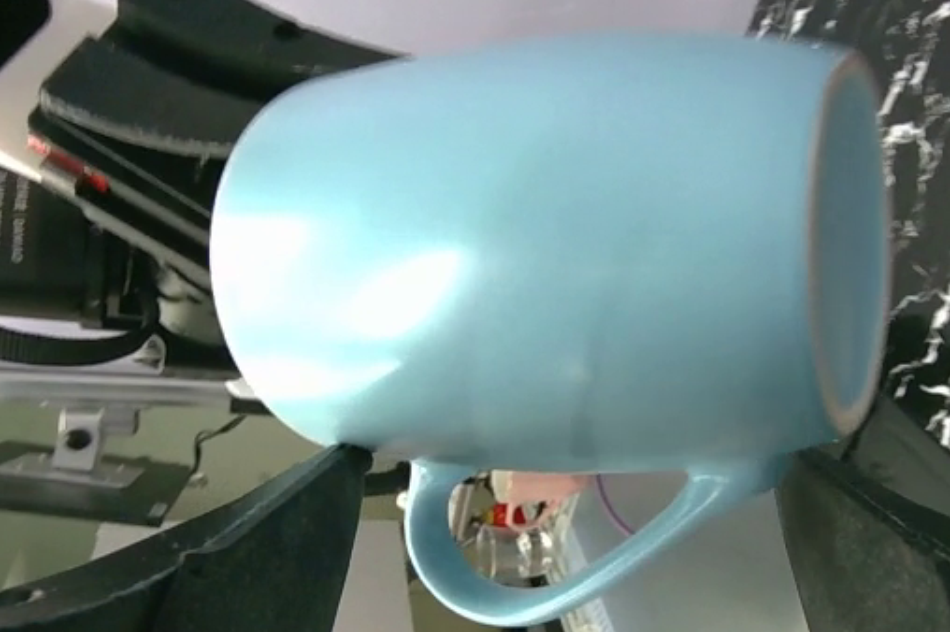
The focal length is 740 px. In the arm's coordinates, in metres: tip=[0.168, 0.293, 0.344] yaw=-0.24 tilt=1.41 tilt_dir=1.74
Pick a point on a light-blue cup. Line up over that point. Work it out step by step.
Light-blue cup: at (595, 253)
Going straight down, the gripper lands at: (567, 458)
Error right in the image ~ 0.047 m
Error up in the image ~ 0.024 m
Image right, in the arm's axes = (cos(yaw), sin(yaw)) = (cos(-0.24), sin(-0.24)) = (0.971, -0.238)
Image up, in the arm's axes = (-sin(yaw), cos(yaw)) = (0.238, 0.971)
Move = error right * image right + error up * image up = 0.047 * (0.971, -0.238) + 0.024 * (0.238, 0.971) = (0.051, 0.012) m
Target = tip + move = (0.168, 0.293) + (0.051, 0.012) = (0.219, 0.305) m
Length of the move = sqrt(0.051**2 + 0.012**2) = 0.052 m
Lined up before the move (within 0.02 m)? 0.052 >= 0.02, so no
